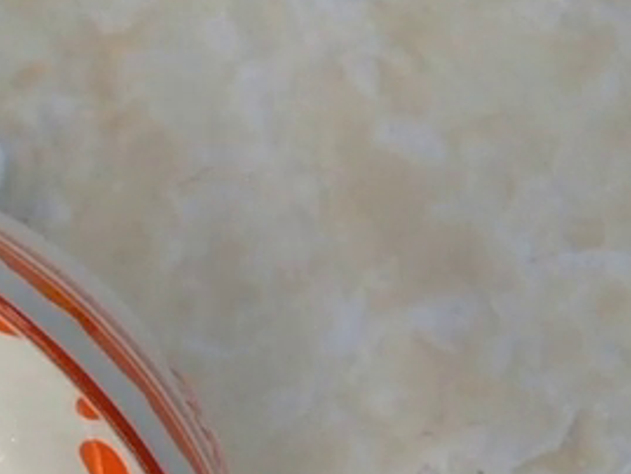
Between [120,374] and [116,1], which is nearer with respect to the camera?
[120,374]

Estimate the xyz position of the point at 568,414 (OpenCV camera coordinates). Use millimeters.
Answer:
(75, 53, 303)

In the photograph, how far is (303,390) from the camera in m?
0.322

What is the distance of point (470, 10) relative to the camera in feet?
1.113

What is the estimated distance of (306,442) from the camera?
31.8cm

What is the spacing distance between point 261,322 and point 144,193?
0.063 meters

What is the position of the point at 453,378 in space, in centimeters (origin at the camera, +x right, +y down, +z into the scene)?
(4.2, 4.4, 31.3)

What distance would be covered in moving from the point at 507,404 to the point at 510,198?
64 millimetres

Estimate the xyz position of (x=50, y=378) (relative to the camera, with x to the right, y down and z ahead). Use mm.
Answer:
(-42, 23, 157)

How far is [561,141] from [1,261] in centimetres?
24.2

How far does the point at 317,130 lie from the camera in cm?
34.2

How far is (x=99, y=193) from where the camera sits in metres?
0.355

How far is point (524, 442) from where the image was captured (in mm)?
304

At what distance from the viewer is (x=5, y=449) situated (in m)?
0.163

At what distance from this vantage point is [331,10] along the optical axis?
350 mm

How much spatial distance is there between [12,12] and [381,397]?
19.7 cm

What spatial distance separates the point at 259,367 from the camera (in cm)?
32.7

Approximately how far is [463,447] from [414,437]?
15 mm
